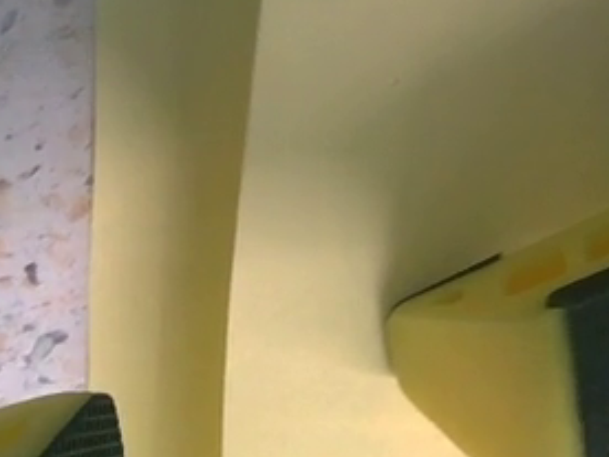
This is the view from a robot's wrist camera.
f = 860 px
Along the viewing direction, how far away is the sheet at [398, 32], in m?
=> 0.125 m or so.
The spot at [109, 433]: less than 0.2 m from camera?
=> Yep.
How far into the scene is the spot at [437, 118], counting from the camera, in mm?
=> About 132 mm.
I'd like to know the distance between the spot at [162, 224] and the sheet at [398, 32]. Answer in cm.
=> They're about 5.4 cm apart.
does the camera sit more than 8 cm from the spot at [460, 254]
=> Yep.
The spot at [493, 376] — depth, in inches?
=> It's about 4.7 in away.
